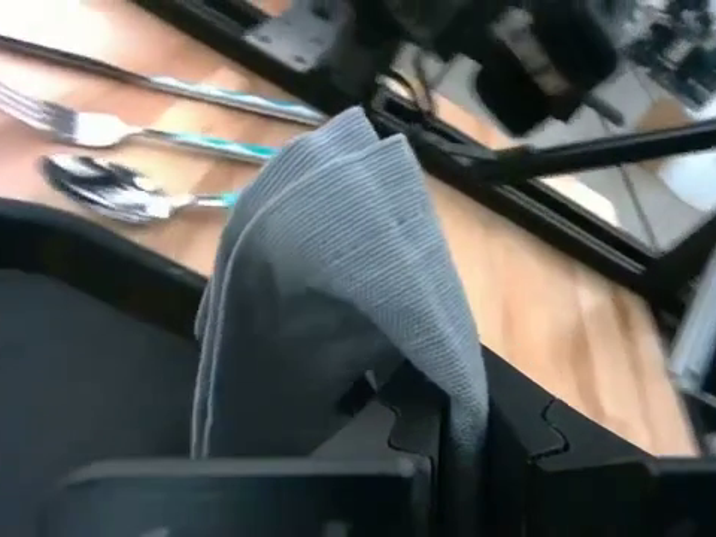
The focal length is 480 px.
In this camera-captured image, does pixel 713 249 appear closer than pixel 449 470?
No

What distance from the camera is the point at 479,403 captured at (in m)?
0.07

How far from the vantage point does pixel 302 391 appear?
0.348 feet

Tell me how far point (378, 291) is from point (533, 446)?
3.2cm

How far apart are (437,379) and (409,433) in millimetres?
16

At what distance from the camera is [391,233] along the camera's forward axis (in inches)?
3.05

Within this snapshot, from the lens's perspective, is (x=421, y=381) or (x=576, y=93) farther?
(x=576, y=93)

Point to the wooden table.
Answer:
(551, 299)

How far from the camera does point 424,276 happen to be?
76 millimetres

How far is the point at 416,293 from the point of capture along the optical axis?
75mm

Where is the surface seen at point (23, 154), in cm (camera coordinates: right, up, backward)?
(-17.5, 6.0, -27.1)

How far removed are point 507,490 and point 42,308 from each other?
226 millimetres

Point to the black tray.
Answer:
(45,343)

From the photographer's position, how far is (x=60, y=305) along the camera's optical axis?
0.23 metres

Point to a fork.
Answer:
(100, 130)

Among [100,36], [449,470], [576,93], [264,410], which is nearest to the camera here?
[449,470]

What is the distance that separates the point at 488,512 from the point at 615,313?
39.7 cm

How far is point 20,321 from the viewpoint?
8.59 inches

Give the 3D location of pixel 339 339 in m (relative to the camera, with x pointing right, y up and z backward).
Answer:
(-0.003, -0.014, -0.095)

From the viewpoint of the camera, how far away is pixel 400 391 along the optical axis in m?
0.08

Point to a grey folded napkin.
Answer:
[334,299]
